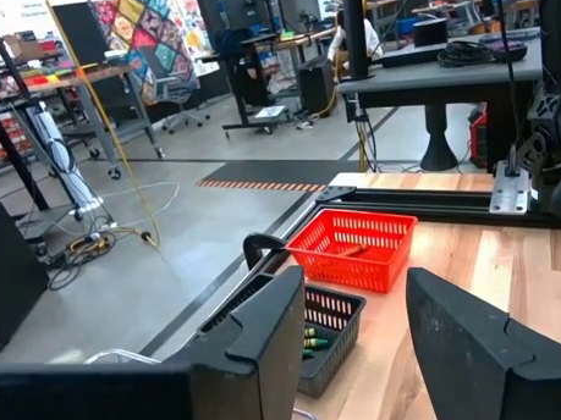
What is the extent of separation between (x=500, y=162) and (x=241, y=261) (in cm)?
175.2

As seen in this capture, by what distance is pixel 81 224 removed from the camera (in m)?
3.266

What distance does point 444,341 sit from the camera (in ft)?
0.256

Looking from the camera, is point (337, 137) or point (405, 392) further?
point (337, 137)

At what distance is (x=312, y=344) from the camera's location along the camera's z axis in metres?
0.437

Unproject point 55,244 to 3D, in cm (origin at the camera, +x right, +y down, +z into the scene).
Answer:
(-161.0, 25.3, 301.7)

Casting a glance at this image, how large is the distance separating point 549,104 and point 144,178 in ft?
12.818

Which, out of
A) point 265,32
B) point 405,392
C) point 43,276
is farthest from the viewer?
point 265,32

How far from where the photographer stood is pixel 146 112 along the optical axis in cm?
490.8

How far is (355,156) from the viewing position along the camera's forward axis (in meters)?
3.270

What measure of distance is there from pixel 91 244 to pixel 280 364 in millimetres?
3080

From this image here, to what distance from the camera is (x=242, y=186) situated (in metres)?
3.296

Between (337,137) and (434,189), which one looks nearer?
(434,189)

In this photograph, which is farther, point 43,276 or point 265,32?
point 265,32

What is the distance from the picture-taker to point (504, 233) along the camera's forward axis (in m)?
0.535

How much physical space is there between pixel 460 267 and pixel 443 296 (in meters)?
0.465

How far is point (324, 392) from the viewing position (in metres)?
0.388

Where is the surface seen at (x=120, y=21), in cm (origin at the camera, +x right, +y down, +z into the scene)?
(-193.2, -230.1, 503.9)

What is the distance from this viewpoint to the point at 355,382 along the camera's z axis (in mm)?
388

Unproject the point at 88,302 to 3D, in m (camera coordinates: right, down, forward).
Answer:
(-1.045, 0.508, 2.274)

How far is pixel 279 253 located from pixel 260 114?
4.210 meters

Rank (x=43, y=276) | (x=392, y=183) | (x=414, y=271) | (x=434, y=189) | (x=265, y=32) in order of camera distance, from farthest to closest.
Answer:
(x=265, y=32) > (x=43, y=276) > (x=392, y=183) > (x=434, y=189) > (x=414, y=271)

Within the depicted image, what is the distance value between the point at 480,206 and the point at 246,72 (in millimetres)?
4154
